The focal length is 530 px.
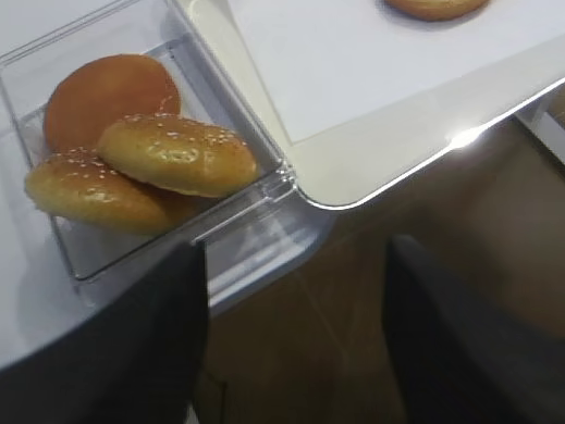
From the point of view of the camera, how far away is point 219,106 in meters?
0.392

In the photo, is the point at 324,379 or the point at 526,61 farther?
the point at 324,379

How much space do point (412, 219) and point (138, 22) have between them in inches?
35.33

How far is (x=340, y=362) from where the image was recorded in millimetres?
1112

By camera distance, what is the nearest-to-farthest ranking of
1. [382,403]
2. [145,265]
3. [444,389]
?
[444,389]
[145,265]
[382,403]

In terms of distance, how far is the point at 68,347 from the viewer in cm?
7.7

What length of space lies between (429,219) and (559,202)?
0.285 meters

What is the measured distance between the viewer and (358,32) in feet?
1.327

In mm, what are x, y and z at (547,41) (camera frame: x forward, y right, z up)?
(380, 192, 124)

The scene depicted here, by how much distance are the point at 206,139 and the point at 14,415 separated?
248 millimetres

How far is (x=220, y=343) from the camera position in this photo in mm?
1156

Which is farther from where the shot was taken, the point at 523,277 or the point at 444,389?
the point at 523,277

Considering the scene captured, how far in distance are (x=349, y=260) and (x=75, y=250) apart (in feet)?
3.001

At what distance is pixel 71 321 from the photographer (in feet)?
1.107

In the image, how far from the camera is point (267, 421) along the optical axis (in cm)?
108.5

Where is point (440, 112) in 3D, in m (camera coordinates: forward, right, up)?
(0.366, 0.110, 0.069)

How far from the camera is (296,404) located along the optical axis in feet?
3.579

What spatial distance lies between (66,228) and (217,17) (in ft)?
0.674

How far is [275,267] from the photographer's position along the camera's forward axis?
339mm

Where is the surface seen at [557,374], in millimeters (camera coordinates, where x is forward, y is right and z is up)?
(66, 33, -20)

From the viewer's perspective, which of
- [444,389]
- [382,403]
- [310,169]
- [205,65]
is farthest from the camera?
[382,403]

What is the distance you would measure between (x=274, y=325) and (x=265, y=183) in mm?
889

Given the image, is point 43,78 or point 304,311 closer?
point 43,78
